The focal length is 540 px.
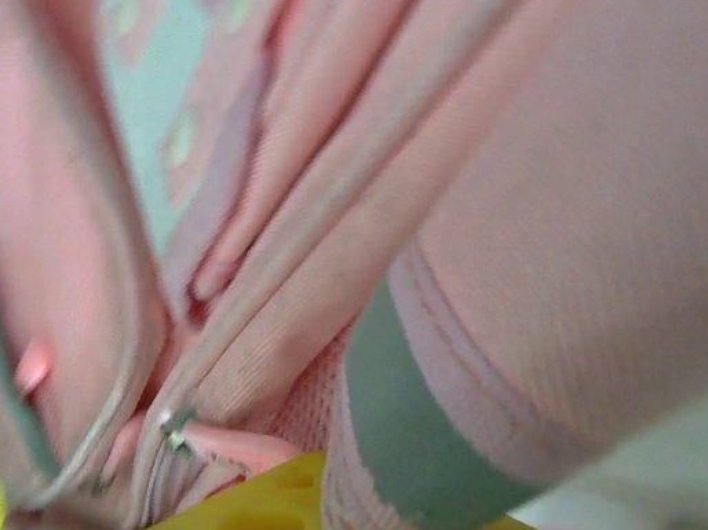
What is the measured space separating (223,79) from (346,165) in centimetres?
5.1

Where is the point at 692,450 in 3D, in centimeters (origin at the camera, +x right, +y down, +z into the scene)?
(9.2, 5.1, 14.6)

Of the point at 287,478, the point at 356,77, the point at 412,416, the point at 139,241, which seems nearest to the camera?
the point at 412,416

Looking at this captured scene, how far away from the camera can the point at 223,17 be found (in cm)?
14.1

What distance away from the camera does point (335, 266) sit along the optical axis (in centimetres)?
11.5

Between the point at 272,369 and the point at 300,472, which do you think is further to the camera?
the point at 272,369

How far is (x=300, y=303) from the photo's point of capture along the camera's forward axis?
0.390 feet

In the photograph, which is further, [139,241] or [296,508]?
[139,241]

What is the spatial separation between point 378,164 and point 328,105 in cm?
1.9

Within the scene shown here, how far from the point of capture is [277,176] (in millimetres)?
124

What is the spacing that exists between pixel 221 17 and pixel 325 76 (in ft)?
0.149

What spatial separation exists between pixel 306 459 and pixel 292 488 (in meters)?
0.010

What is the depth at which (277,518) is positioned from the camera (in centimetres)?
7.0

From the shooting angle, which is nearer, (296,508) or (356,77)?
(296,508)

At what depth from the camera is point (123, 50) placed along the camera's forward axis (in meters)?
0.167

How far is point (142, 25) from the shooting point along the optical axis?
162 mm

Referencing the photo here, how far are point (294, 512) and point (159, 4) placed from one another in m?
0.148

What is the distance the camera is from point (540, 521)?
0.561 feet

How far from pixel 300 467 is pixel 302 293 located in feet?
0.142

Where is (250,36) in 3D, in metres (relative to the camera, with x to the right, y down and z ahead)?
(-0.026, -0.056, 0.134)

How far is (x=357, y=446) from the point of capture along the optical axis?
0.198 feet

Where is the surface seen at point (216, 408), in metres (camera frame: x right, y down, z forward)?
(-0.034, 0.035, 0.131)

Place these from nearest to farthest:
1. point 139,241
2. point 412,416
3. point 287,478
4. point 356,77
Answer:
1. point 412,416
2. point 287,478
3. point 356,77
4. point 139,241
